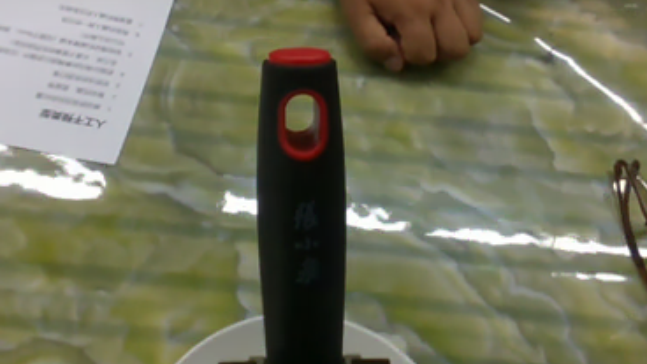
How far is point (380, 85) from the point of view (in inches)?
26.09

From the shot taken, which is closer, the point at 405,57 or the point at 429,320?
the point at 429,320

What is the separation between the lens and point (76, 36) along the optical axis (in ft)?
2.146

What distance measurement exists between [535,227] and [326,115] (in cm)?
49.8

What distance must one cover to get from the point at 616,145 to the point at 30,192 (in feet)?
1.520

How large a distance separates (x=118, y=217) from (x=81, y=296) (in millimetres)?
64

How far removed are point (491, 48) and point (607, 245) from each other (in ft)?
0.645

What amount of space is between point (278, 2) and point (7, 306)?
335 mm

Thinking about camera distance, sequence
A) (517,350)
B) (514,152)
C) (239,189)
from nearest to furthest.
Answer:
(517,350) < (239,189) < (514,152)

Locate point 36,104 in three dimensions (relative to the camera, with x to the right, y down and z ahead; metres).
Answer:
(-0.225, -0.061, 0.620)

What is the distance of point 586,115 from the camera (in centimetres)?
66.7

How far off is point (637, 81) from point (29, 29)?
1.693 ft

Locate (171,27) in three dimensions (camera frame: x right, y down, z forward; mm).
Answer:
(-129, -132, 670)

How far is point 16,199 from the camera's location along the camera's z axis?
0.581 metres

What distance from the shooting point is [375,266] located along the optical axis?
1.917ft

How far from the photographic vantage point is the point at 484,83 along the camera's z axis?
2.211 ft

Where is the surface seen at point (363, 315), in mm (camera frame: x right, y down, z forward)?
(28, 94, 565)

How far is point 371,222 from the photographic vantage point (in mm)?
601

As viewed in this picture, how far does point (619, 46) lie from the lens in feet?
2.269

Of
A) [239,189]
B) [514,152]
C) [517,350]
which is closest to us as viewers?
[517,350]

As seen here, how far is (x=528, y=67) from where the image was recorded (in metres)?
0.686

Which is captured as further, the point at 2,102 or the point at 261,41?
the point at 261,41

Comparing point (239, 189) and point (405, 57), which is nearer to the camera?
point (239, 189)
